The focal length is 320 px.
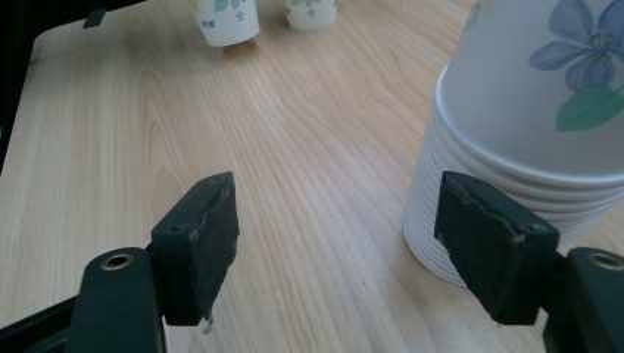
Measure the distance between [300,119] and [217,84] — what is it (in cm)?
9.8

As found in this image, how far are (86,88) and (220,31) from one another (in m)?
0.151

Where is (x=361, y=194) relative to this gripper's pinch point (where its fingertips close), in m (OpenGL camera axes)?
(0.024, -0.006, -0.097)

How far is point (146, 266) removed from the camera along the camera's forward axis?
64mm

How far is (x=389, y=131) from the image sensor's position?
240 millimetres

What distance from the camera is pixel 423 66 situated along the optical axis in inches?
11.09

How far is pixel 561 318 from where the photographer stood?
6.3 cm

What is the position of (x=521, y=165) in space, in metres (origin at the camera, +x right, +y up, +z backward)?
(0.063, 0.003, -0.096)

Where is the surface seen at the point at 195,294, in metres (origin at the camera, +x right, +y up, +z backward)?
(-0.025, -0.025, -0.068)

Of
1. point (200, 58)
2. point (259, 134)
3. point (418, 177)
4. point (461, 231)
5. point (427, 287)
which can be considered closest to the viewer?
point (461, 231)

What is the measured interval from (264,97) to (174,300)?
23.2 centimetres

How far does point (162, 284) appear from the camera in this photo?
0.068m

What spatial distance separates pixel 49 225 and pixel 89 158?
0.062 metres

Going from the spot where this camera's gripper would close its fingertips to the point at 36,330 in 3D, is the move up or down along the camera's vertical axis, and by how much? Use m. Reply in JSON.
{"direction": "down", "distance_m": 0.022}

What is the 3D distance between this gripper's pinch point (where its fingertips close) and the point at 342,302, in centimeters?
8.4

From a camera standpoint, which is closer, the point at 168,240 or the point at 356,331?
the point at 168,240

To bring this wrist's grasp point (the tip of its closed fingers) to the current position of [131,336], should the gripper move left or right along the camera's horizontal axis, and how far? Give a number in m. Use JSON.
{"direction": "left", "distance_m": 0.036}

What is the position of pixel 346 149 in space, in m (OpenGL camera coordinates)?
(0.026, 0.020, -0.234)

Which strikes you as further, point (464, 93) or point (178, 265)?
point (464, 93)

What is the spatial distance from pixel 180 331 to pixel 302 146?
14.2cm

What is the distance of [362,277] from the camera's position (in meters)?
0.177

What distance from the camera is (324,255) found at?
187 mm

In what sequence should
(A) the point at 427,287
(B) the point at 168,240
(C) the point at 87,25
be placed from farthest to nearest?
(C) the point at 87,25, (A) the point at 427,287, (B) the point at 168,240

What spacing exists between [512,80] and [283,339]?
0.150 metres

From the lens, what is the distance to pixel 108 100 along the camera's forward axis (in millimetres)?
302

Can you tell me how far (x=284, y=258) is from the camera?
18.8 cm
